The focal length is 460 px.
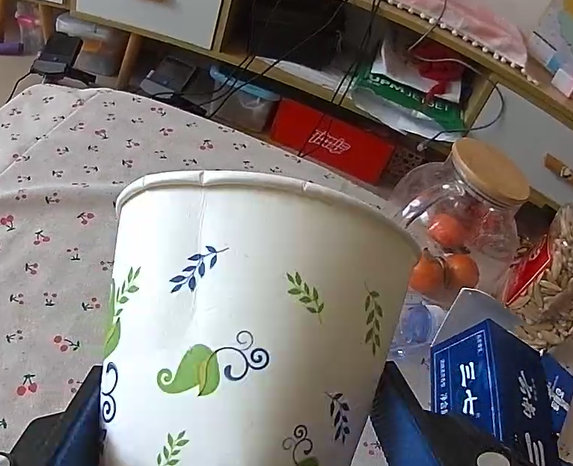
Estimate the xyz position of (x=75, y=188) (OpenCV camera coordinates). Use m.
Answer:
(-0.186, -0.041, 0.379)

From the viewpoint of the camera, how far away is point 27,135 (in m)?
0.42

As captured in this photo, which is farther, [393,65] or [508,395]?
[393,65]

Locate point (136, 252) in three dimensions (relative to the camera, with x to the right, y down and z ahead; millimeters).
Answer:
(-33, 4, 97)

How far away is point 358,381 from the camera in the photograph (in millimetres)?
96

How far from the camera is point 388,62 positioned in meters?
0.92

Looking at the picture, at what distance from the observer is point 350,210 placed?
0.10 meters

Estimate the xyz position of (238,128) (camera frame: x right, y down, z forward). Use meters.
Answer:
(-0.111, -0.252, 1.084)

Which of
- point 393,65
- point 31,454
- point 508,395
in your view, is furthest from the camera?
point 393,65

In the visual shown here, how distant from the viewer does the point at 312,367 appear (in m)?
0.09

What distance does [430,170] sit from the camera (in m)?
0.41

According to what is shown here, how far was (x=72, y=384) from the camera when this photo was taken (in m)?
0.27

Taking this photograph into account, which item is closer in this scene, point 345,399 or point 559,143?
point 345,399

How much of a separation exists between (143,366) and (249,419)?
0.081ft

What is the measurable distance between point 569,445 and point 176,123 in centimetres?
53.4

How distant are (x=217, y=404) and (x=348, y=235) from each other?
4.3cm

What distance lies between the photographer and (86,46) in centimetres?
99.9

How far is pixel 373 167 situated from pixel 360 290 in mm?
1017

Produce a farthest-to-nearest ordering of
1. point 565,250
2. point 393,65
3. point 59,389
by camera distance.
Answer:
point 393,65 > point 565,250 > point 59,389

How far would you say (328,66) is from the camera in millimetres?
962

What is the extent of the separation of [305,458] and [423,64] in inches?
38.37

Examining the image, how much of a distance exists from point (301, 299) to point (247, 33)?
3.167 feet

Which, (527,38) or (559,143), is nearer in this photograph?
(559,143)
